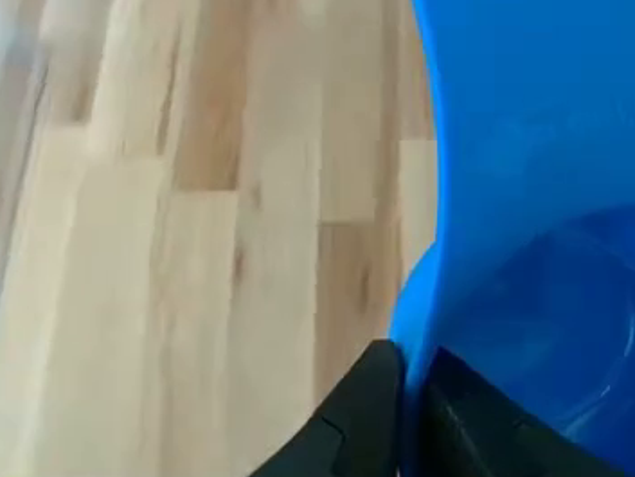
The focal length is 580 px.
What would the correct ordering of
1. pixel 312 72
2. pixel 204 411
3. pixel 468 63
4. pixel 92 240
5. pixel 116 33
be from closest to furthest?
pixel 468 63
pixel 204 411
pixel 92 240
pixel 312 72
pixel 116 33

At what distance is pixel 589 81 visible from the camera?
91mm

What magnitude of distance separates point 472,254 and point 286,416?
0.677 ft

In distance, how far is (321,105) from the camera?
33.8 centimetres

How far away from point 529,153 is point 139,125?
29.3cm

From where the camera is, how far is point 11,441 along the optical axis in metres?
0.284

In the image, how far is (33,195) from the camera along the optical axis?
33.5 cm

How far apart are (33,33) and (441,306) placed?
375 millimetres

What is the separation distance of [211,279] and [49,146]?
0.426ft

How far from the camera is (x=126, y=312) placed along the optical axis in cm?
30.3

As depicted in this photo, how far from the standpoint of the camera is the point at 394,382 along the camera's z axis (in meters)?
0.084

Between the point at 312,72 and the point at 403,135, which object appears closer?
the point at 403,135

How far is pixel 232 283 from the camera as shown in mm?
303

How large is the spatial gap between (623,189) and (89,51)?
35.2cm

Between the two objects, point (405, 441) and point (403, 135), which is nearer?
point (405, 441)

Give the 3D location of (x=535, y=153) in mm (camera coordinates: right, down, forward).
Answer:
(34, -13, 90)

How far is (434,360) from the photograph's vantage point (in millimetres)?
92

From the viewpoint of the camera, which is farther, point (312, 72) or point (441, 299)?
point (312, 72)

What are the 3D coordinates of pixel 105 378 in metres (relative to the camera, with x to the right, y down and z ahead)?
(-0.104, 0.070, 0.291)

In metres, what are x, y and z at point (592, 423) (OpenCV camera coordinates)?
(0.061, 0.041, 0.124)

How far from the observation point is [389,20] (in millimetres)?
356

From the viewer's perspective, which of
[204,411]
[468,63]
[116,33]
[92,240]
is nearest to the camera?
[468,63]

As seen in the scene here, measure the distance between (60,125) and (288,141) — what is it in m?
0.135
